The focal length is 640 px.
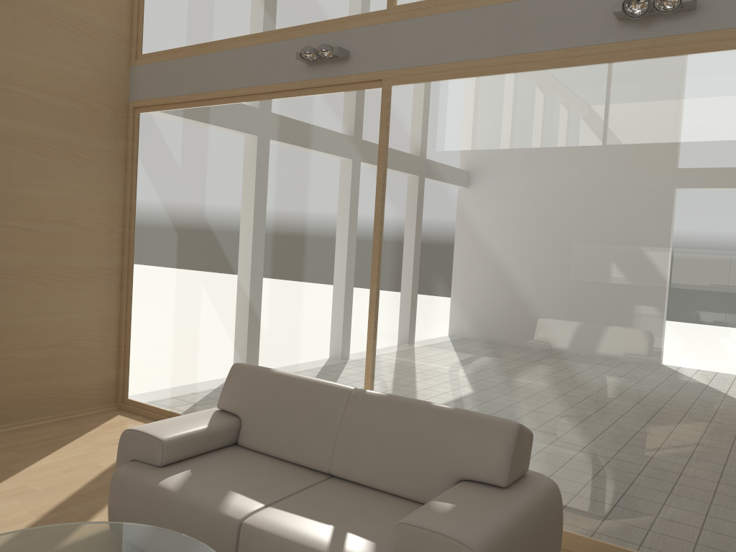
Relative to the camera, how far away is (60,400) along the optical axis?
5.23 m

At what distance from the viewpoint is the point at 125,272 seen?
5593mm

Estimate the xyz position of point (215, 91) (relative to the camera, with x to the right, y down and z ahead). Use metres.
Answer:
(-1.18, -1.43, 4.94)

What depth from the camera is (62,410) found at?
525cm

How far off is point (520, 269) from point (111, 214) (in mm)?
3642

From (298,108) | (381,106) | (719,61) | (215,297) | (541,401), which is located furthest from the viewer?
(215,297)

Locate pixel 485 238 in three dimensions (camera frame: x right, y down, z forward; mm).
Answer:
(682, -219, 3701)

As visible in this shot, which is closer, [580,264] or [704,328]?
[704,328]

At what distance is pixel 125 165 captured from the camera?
5.56 meters

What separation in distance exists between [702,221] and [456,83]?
62.1 inches

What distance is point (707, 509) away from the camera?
10.1 feet

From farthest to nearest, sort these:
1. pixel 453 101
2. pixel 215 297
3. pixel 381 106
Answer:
pixel 215 297 > pixel 381 106 > pixel 453 101

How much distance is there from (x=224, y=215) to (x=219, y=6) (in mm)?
1619

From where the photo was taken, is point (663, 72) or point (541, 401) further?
point (541, 401)

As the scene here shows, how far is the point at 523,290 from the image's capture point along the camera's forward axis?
3576 mm

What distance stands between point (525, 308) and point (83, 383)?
3.83m

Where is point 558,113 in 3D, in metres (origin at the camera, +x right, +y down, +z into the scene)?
(1.03, -0.88, 3.46)

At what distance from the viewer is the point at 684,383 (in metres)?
3.12

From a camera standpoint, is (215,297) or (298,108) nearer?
(298,108)

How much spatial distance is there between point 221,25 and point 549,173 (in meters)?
2.93

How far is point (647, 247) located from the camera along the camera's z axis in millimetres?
3212

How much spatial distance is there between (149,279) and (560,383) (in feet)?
11.7

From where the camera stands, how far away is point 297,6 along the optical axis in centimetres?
451
